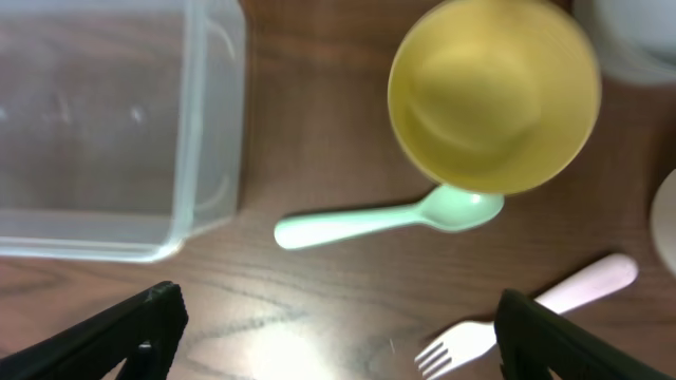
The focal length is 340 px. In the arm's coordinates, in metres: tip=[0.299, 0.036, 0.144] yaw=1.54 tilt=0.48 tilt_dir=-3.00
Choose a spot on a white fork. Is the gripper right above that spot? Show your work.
White fork: at (468, 339)
Where the gripper would land: (354, 245)
Error right in the picture ≈ 0.080 m
Error up in the picture ≈ -0.064 m
Picture right, in the arm's axes = (cos(yaw), sin(yaw)) = (cos(1.54), sin(1.54)) = (0.031, 1.000)
Picture up, in the arm's axes = (-sin(yaw), cos(yaw)) = (-1.000, 0.031)
Move = error right · picture right + error up · picture up = 0.080 · (0.031, 1.000) + (-0.064) · (-1.000, 0.031) = (0.066, 0.078) m
Goal = tip + move = (0.299, 0.036) + (0.066, 0.078) = (0.365, 0.114) m
Length of the move = √(0.066² + 0.078²) = 0.102 m
Lined up (within 0.02 m)? 0.102 ≥ 0.02, so no
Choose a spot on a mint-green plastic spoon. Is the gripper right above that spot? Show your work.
Mint-green plastic spoon: at (454, 210)
Where the gripper would land: (354, 245)
Error right in the picture ≈ 0.069 m
Error up in the picture ≈ 0.027 m
Picture right, in the arm's axes = (cos(yaw), sin(yaw)) = (cos(1.54), sin(1.54)) = (0.031, 1.000)
Picture up, in the arm's axes = (-sin(yaw), cos(yaw)) = (-1.000, 0.031)
Move = error right · picture right + error up · picture up = 0.069 · (0.031, 1.000) + 0.027 · (-1.000, 0.031) = (-0.025, 0.070) m
Goal = tip + move = (0.299, 0.036) + (-0.025, 0.070) = (0.274, 0.106) m
Length of the move = √((-0.025)² + 0.070²) = 0.074 m
Lined up (within 0.02 m)? 0.074 ≥ 0.02, so no
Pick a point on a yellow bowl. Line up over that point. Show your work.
Yellow bowl: at (493, 91)
Where the gripper would land: (354, 245)
Error right in the picture ≈ 0.098 m
Error up in the picture ≈ 0.111 m
Picture right, in the arm's axes = (cos(yaw), sin(yaw)) = (cos(1.54), sin(1.54)) = (0.031, 1.000)
Picture up, in the arm's axes = (-sin(yaw), cos(yaw)) = (-1.000, 0.031)
Move = error right · picture right + error up · picture up = 0.098 · (0.031, 1.000) + 0.111 · (-1.000, 0.031) = (-0.108, 0.101) m
Goal = tip + move = (0.299, 0.036) + (-0.108, 0.101) = (0.191, 0.137) m
Length of the move = √((-0.108)² + 0.101²) = 0.148 m
Already lined up (within 0.02 m)? 0.148 ≥ 0.02, so no
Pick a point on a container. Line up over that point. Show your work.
Container: at (123, 68)
Where the gripper would land: (354, 245)
Error right in the picture ≈ -0.184 m
Error up in the picture ≈ 0.136 m
Picture right, in the arm's axes = (cos(yaw), sin(yaw)) = (cos(1.54), sin(1.54)) = (0.031, 1.000)
Picture up, in the arm's axes = (-sin(yaw), cos(yaw)) = (-1.000, 0.031)
Move = error right · picture right + error up · picture up = -0.184 · (0.031, 1.000) + 0.136 · (-1.000, 0.031) = (-0.142, -0.180) m
Goal = tip + move = (0.299, 0.036) + (-0.142, -0.180) = (0.157, -0.144) m
Length of the move = √((-0.142)² + (-0.180)²) = 0.229 m
Already lined up (within 0.02 m)? 0.229 ≥ 0.02, so no
